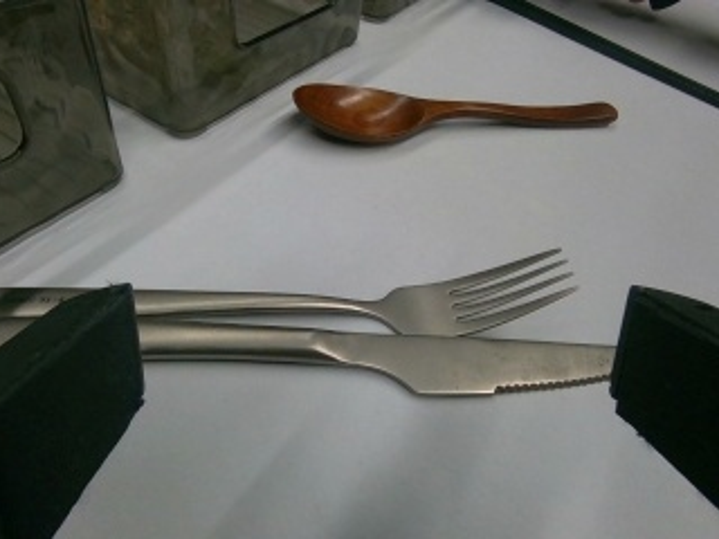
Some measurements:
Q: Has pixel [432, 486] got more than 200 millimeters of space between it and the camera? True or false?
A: false
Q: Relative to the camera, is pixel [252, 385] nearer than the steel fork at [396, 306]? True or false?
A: true
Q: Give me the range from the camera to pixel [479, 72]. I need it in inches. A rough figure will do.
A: 12
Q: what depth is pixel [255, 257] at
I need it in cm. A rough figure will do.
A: 18
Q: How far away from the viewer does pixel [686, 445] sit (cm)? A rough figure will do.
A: 8
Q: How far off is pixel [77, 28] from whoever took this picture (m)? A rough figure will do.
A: 0.15
